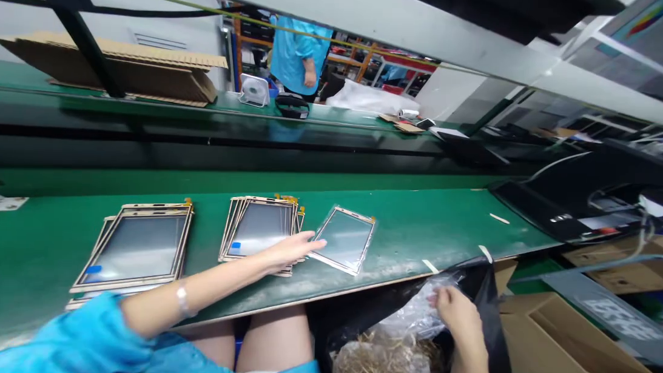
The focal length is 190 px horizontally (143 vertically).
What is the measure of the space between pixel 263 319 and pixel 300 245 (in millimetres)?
337

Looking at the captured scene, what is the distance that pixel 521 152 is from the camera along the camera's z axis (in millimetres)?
2064

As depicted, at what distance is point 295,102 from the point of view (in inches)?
43.43

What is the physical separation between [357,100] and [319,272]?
1783mm

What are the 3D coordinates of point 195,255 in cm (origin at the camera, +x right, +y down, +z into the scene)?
(-26.0, 17.5, 32.9)

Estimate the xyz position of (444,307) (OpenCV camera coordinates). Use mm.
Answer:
(204, 293, 352)

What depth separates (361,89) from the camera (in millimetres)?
1685

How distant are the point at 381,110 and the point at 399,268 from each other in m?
1.68

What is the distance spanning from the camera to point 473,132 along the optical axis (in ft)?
5.31

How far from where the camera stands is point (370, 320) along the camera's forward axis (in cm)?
42.8

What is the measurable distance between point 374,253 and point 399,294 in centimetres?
16.1

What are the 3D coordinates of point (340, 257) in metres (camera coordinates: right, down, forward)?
(0.041, 0.449, 0.888)

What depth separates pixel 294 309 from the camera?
425mm

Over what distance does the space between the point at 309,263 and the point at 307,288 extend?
59 millimetres

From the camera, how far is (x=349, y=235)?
1064mm

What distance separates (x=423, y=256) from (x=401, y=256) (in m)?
0.07

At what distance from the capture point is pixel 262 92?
96.0 cm

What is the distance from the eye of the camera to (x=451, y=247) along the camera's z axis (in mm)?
560
